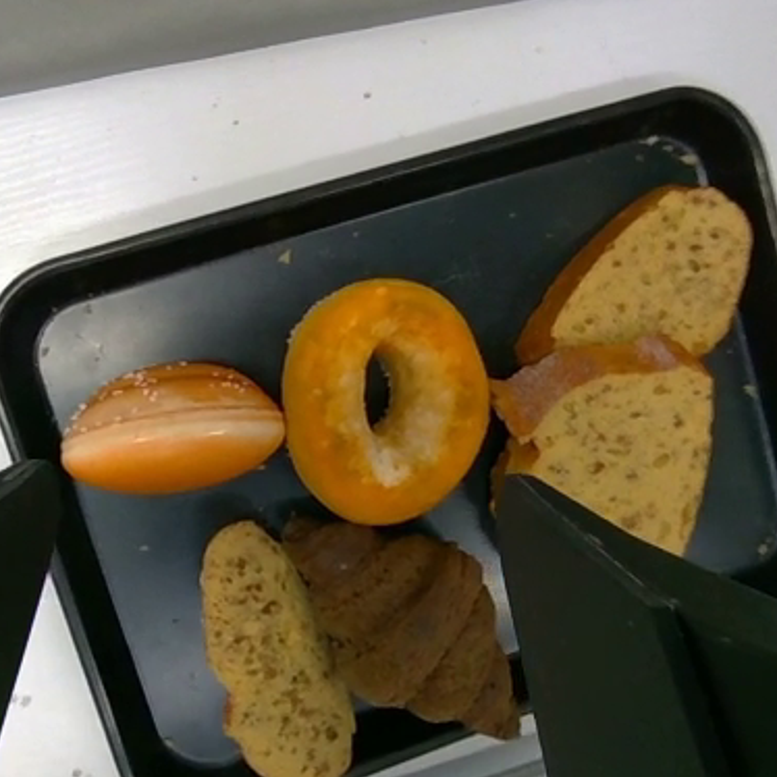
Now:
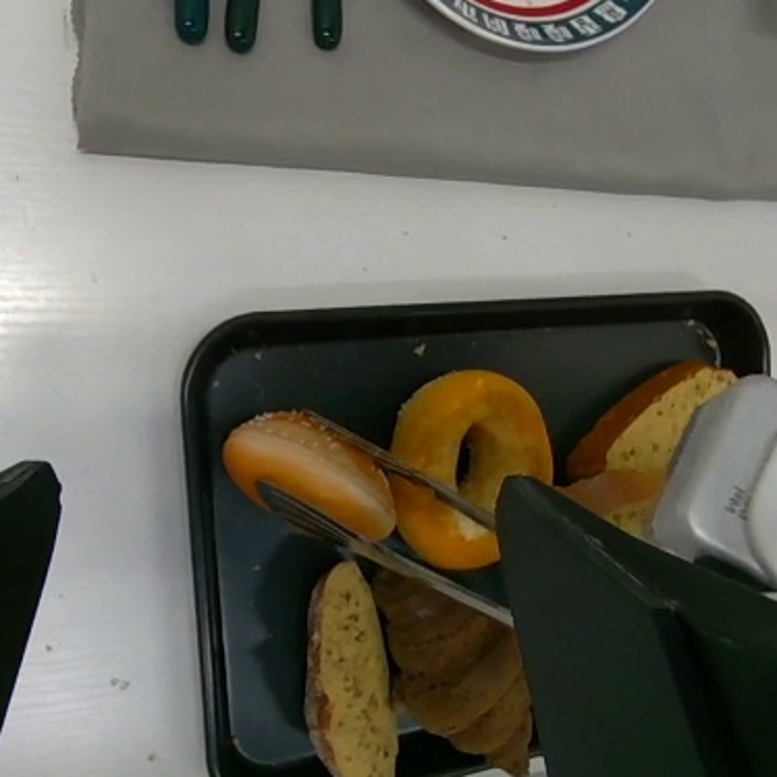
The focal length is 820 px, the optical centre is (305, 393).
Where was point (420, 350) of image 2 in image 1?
[286, 256]
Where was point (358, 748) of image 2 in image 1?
[280, 739]
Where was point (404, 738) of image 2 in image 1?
[361, 713]
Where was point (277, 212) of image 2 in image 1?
[68, 139]
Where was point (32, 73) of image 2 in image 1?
out of view
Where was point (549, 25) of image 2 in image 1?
out of view
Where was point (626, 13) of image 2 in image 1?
out of view
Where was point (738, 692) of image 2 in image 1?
on the gripper
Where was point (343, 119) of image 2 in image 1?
[114, 7]
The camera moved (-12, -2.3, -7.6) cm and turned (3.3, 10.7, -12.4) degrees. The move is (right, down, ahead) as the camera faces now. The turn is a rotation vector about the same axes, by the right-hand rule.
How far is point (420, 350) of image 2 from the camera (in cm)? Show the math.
Same point in image 1: (286, 256)
Lens distortion: small
With the camera's turn undone = (286, 256) rotated by (-3.3, -10.7, 12.4) degrees = (158, 284)
Disparity in x = 158 - 420 = -262 px
Pixels from centre = 158 - 305 = -147 px
Depth = (focal length · move right - pixels from centre · move ahead) / disparity = (820 · (-12) - (-147) · (-7.6)) / (-262) = (-9840 - 1117.2) / (-262) = -10957.2 / (-262) = 41.8 cm
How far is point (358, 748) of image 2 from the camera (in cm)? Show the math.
Same point in image 1: (280, 739)
Lens distortion: small
With the camera's turn undone = (280, 739) rotated by (-3.3, -10.7, 12.4) degrees = (38, 777)
Disparity in x = 38 - 358 = -320 px
Pixels from centre = 38 - 305 = -267 px
Depth = (focal length · move right - pixels from centre · move ahead) / disparity = (820 · (-12) - (-267) · (-7.6)) / (-320) = (-9840 - 2029.2) / (-320) = -11869.2 / (-320) = 37.1 cm
